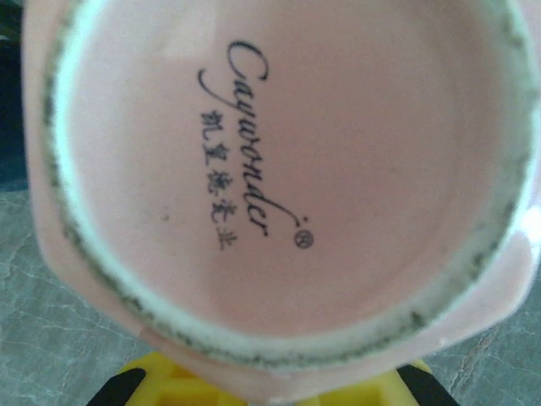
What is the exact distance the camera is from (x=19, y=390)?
0.177m

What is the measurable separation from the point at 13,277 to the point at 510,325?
0.257m

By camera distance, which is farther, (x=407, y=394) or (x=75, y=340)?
(x=75, y=340)

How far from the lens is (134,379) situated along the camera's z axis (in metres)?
0.061

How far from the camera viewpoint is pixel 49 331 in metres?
0.174

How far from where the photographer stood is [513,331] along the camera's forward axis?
169 millimetres

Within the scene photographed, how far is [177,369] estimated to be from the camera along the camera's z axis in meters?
0.063

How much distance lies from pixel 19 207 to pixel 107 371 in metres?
0.097

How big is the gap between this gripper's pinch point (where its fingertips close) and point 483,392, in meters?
0.152

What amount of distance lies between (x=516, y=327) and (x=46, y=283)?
24.4cm

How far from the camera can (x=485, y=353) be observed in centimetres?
17.1

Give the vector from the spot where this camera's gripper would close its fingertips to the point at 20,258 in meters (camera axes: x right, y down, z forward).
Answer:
(-0.128, -0.007, 0.076)

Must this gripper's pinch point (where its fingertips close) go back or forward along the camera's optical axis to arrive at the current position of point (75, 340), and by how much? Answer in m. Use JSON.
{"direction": "forward", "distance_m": 0.080}

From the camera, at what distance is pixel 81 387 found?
6.94 inches

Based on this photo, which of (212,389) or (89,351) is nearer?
(212,389)

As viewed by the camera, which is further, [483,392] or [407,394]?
[483,392]

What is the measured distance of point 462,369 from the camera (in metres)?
0.172

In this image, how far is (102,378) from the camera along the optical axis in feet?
0.576

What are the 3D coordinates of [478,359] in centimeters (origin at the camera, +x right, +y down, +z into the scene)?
(11.0, 8.1, 17.1)

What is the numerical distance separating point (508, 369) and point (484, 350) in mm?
16

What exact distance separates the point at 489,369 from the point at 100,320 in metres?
0.205

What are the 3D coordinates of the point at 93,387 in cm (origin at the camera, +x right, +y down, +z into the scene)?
(-9.3, 9.8, 17.6)

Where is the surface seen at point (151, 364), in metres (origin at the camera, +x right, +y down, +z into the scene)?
(-0.023, 0.032, 0.065)

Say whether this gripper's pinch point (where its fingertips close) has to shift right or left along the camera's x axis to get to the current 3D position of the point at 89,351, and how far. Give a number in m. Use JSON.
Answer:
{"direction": "left", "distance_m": 0.095}

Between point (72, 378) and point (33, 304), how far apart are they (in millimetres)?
44
